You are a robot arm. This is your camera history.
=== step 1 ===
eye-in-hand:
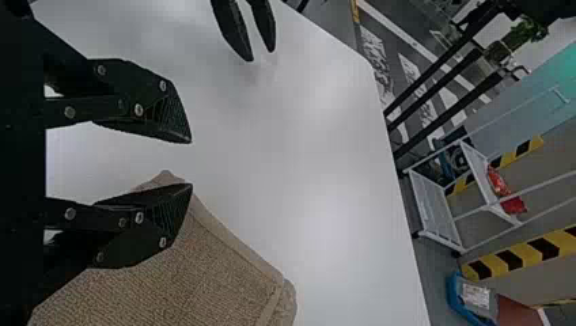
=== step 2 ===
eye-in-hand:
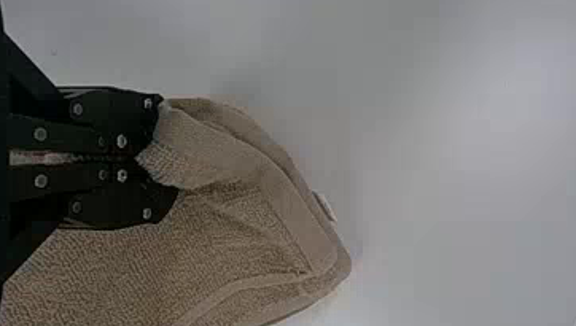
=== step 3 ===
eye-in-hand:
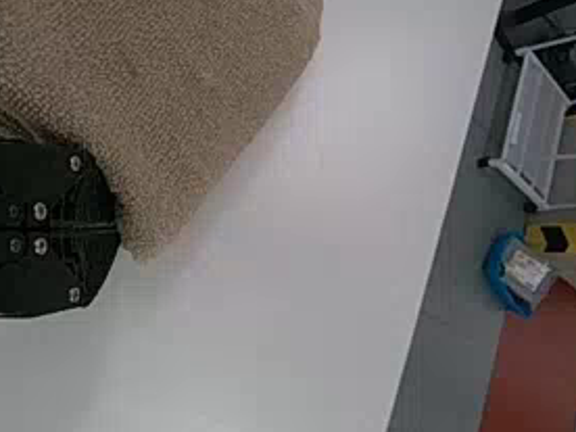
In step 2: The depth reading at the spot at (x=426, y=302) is 0.3 metres.
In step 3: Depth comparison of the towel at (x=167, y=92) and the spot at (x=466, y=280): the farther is the spot at (x=466, y=280).
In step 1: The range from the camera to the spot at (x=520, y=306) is 2.1 metres.
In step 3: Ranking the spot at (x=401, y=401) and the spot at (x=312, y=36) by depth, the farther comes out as the spot at (x=401, y=401).
